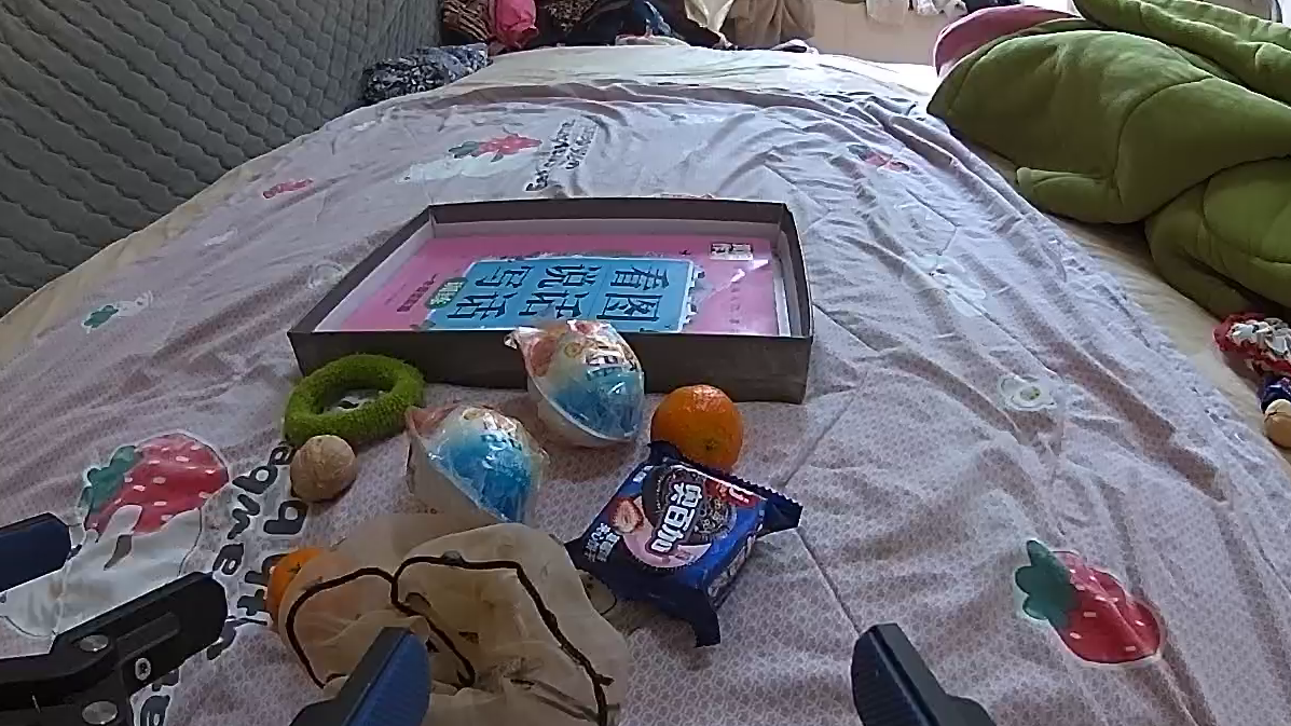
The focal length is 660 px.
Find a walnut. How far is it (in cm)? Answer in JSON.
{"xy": [326, 467], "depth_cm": 26.8}
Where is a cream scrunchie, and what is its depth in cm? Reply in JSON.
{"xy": [480, 654], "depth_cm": 19.2}
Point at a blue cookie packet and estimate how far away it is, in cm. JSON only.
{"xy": [685, 546], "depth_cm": 22.8}
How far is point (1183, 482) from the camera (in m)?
0.27
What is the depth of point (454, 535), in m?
0.20
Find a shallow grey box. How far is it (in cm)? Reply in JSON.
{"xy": [688, 364], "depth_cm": 33.1}
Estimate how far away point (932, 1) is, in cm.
216.1
